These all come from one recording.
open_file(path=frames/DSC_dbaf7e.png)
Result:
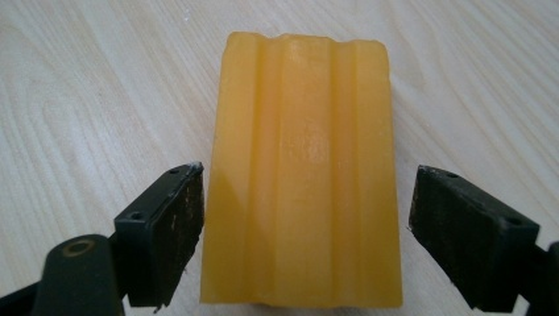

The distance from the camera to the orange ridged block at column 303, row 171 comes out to 4.4in.
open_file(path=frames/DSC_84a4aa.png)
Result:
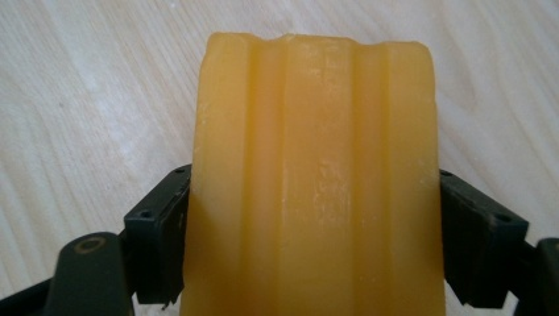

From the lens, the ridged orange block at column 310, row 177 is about 3.1in away.
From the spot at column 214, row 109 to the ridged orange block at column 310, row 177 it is 1.3in.
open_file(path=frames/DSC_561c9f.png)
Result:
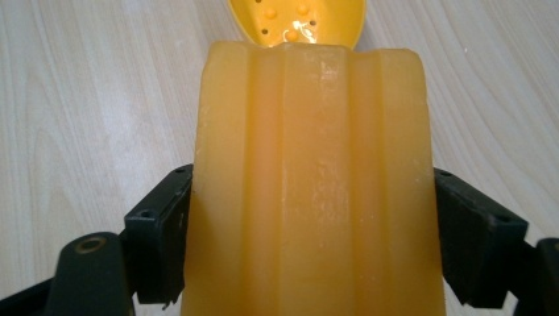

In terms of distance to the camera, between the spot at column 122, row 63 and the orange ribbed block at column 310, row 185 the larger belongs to the spot at column 122, row 63.
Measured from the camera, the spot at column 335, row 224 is 3.0in away.
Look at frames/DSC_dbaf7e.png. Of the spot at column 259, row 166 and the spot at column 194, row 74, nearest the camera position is the spot at column 259, row 166.
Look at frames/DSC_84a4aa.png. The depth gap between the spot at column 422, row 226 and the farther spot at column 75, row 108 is 1.4in.
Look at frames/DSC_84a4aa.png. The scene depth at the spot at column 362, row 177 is 3.1in.
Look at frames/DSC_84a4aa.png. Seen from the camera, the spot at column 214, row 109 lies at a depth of 3.2in.
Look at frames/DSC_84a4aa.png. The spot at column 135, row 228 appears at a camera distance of 2.5in.
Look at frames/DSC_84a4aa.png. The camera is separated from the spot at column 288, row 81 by 3.2in.
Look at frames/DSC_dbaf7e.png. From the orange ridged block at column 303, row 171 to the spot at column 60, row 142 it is 4.7in.
